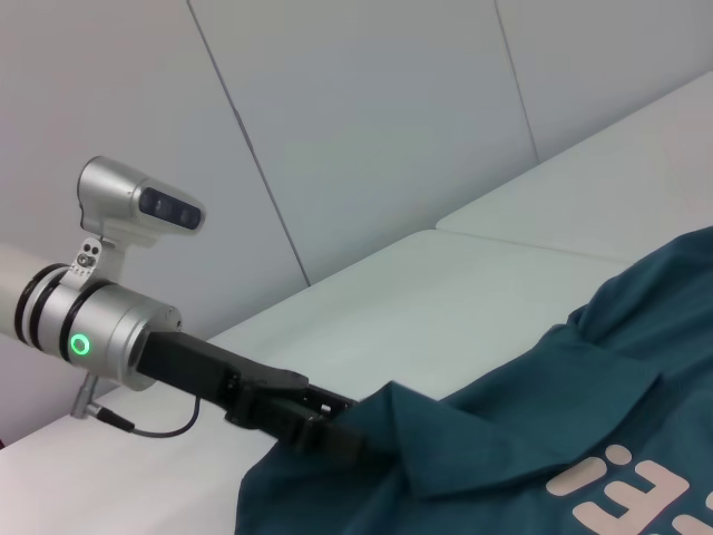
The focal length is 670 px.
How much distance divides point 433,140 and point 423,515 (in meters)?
0.629

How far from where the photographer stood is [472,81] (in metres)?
0.929

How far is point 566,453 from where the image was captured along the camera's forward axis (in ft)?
1.289

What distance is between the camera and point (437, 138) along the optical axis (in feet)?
3.045

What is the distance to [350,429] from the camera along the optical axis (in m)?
0.414

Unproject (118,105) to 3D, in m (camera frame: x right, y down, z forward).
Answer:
(-0.274, -0.186, 0.765)

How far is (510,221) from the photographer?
2.617 feet

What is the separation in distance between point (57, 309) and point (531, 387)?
0.303 meters

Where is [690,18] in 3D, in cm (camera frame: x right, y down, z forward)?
(49.7, -38.3, 103.4)

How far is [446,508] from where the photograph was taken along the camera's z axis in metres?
0.386

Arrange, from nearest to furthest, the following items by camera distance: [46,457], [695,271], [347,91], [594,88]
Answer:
[695,271] < [46,457] < [347,91] < [594,88]

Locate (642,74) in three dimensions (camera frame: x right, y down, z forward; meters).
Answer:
(0.422, -0.297, 1.030)

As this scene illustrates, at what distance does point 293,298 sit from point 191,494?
0.356 m

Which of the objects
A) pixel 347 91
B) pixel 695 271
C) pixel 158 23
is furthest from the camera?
pixel 347 91

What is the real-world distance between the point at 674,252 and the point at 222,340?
1.622ft

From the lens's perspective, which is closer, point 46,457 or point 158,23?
point 46,457

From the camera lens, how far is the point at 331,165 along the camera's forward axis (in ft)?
2.888

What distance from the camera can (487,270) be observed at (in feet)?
2.267

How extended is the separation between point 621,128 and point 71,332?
0.816 meters

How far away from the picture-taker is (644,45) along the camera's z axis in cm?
101.7

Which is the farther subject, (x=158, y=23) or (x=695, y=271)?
(x=158, y=23)

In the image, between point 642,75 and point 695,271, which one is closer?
point 695,271

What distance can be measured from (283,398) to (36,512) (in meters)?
0.297
